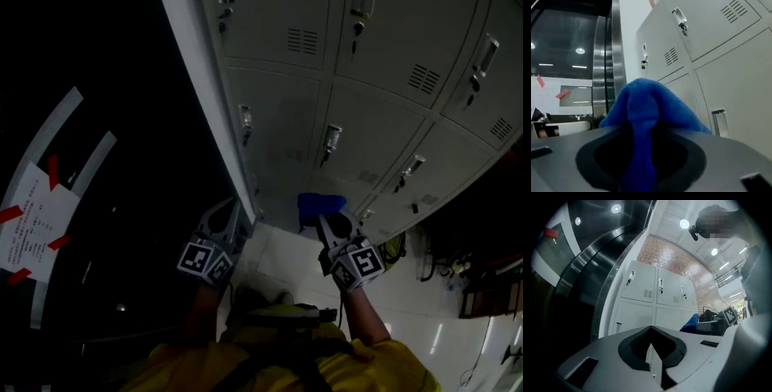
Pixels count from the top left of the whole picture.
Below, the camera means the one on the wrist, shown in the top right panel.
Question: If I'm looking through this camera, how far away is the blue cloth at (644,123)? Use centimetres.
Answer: ~10 centimetres

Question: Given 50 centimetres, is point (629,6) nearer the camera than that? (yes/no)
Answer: no

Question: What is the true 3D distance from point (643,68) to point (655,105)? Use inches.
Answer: ~18 inches

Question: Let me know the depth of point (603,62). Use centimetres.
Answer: ~68 centimetres

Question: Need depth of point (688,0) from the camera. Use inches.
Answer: ~11 inches

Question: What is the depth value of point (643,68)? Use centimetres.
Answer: ~53 centimetres

